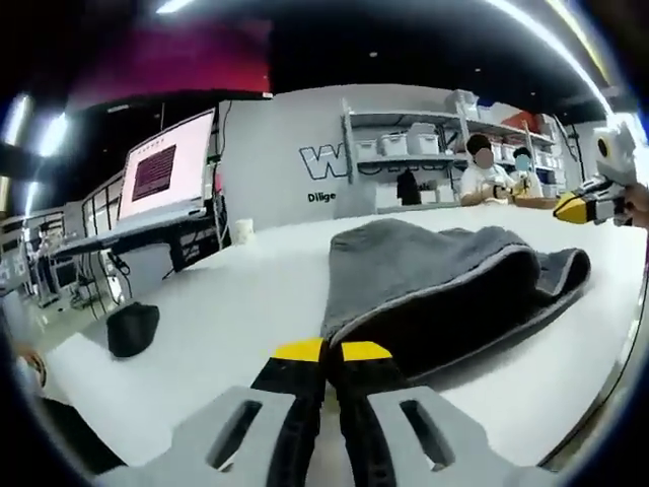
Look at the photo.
Report the depth difference of pixel <251, 302> with respect to pixel <382, 371>. 16.9 centimeters
Pixel <382, 371> is how far from pixel <478, 92>? 418.3 centimeters
Could you estimate how far pixel <173, 241> is from the camera? 46.7 centimeters
what's the real distance pixel <214, 362> to pixel <377, 158> 241.3 centimeters
whats closer to the camera pixel <478, 92> or pixel <214, 362> Pixel <214, 362>
Work out how far pixel <227, 183> is from pixel <173, 241>. 264.4 centimeters
How far off is pixel <377, 158> from whoever took this picture? 221.6 centimeters
How far off is pixel <227, 183> from whoever took this picture? 274.7 centimeters
